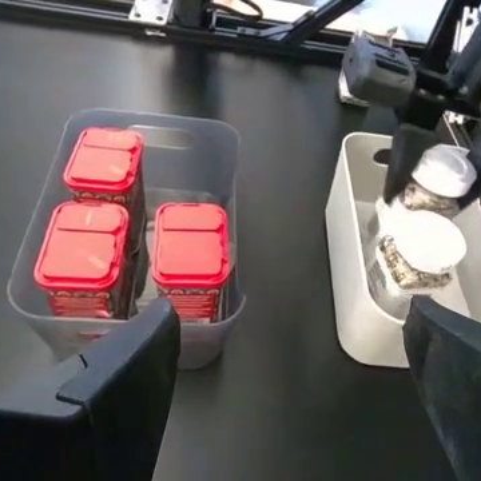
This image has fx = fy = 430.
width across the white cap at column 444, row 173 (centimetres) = 4
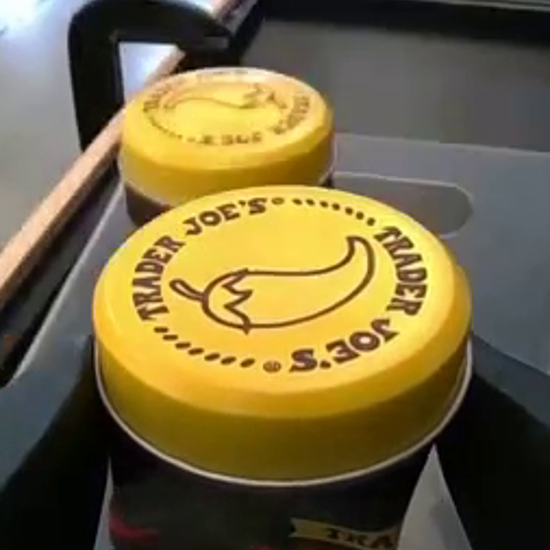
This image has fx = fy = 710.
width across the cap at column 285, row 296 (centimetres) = 4
